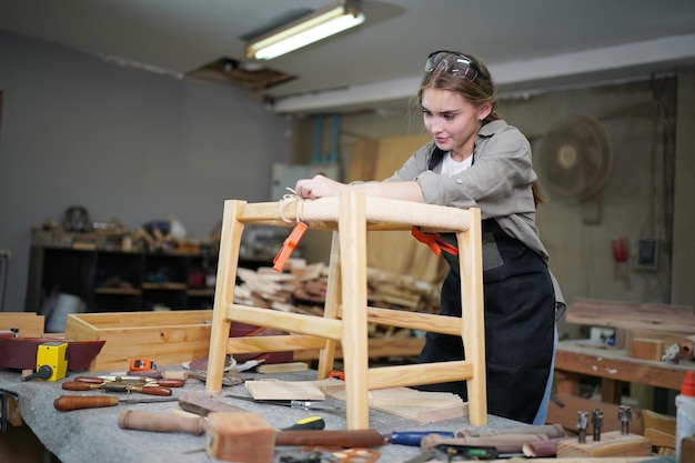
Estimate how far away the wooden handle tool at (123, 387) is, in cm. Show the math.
Edges: (62, 385), (172, 391)
True span parallel to the image plane ≈ 30.2 cm
Span in the image = √((172 − 62)² + (391 − 385)²) = 110 px
Focal length ≈ 630 px
Depth = focal length × true span / span in the image = 630 × 30.2 / 110 = 173.0 cm
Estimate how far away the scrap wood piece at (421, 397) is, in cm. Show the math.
Edges: (368, 396), (461, 398)
True span parallel to the image plane ≈ 24.6 cm
Span in the image = √((461 − 368)² + (398 − 396)²) = 93 px
Depth = focal length × true span / span in the image = 630 × 24.6 / 93 = 166.6 cm
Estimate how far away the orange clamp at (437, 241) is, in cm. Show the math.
Edges: (413, 226), (456, 255)
True span parallel to the image plane ≈ 14.3 cm
Span in the image = √((456 − 413)² + (255 − 226)²) = 52 px
Depth = focal length × true span / span in the image = 630 × 14.3 / 52 = 173.2 cm
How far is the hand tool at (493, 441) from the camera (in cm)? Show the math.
Edges: (421, 441), (547, 440)
True span parallel to the image plane ≈ 25.6 cm
Span in the image = √((547 − 421)² + (441 − 440)²) = 126 px
Depth = focal length × true span / span in the image = 630 × 25.6 / 126 = 128.0 cm
